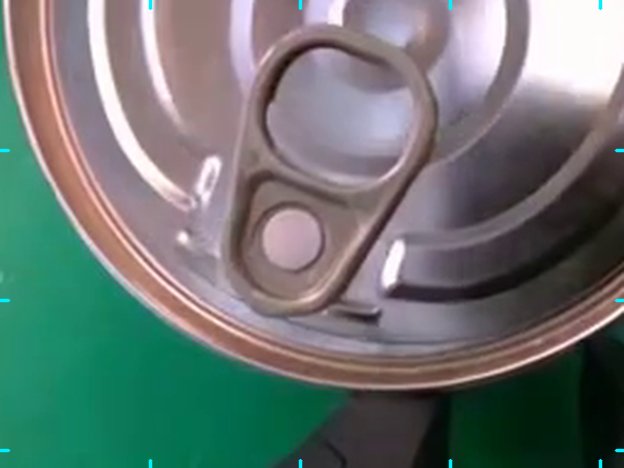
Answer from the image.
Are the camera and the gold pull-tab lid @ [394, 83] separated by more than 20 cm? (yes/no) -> no
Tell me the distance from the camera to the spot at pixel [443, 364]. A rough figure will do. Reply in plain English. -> Relative to the camera, the spot at pixel [443, 364] sits at a depth of 10 cm.
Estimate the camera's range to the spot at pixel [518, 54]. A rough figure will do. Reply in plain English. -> Judging by eye, the spot at pixel [518, 54] is 10 cm from the camera.
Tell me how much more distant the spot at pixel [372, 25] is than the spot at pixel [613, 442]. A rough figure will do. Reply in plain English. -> Relative to the camera, the spot at pixel [372, 25] is deeper than the spot at pixel [613, 442] by 2 cm.
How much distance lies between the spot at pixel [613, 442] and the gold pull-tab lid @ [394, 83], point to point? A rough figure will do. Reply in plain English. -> From the spot at pixel [613, 442] to the gold pull-tab lid @ [394, 83] it is 5 cm.
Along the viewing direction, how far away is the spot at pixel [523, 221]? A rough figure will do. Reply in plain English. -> The distance from the camera to the spot at pixel [523, 221] is 10 cm.
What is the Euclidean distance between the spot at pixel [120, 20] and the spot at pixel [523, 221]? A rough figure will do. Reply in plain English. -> The distance separating the spot at pixel [120, 20] and the spot at pixel [523, 221] is roughly 6 cm.
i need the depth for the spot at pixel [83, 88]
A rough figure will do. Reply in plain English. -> The depth at the spot at pixel [83, 88] is 11 cm.
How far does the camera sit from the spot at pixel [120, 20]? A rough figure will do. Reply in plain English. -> The camera is separated from the spot at pixel [120, 20] by 11 cm.
